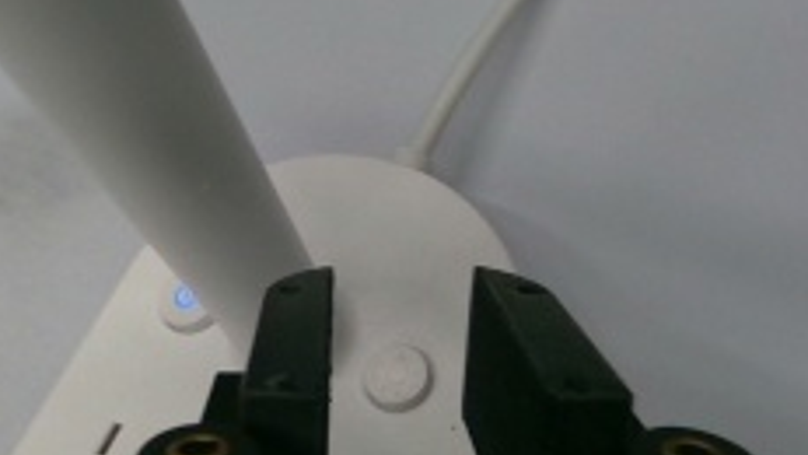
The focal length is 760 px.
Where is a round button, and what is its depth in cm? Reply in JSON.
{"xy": [400, 369], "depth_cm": 15.6}
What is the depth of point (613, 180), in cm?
20.1
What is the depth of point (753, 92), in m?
0.20
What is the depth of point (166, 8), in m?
0.09
